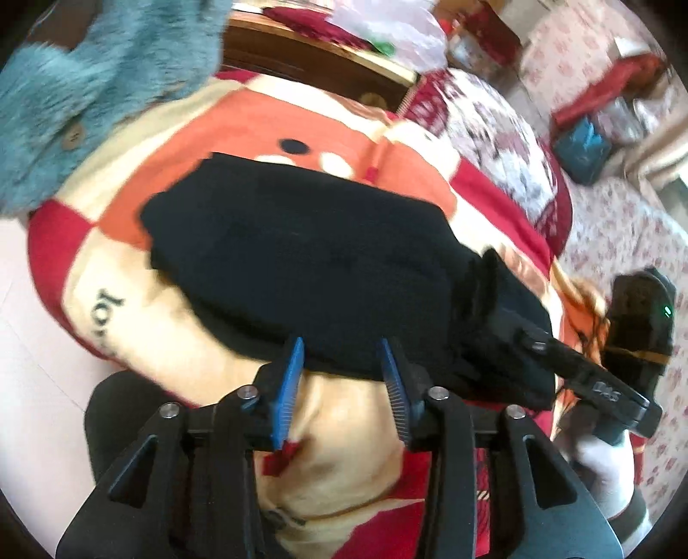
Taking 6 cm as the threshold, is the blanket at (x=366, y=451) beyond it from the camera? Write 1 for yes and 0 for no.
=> 1
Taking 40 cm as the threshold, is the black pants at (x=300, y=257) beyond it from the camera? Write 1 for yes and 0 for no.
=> 0
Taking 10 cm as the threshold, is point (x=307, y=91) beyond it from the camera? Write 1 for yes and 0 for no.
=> 1
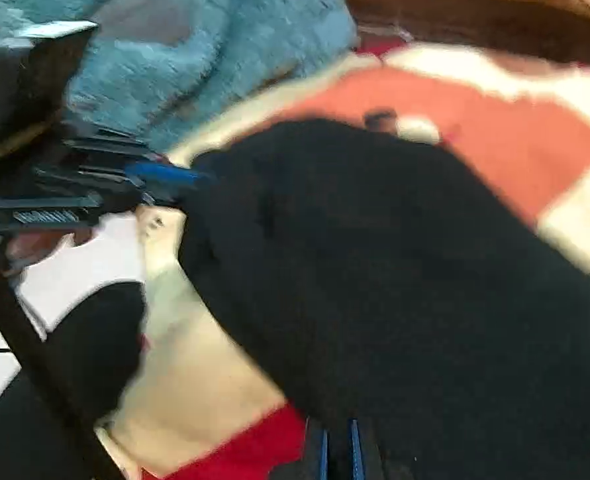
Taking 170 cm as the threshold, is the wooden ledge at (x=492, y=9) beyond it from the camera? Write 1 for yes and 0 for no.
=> 0
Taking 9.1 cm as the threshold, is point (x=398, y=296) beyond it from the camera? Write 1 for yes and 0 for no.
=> 1
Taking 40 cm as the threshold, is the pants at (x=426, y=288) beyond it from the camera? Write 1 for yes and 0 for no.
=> 0
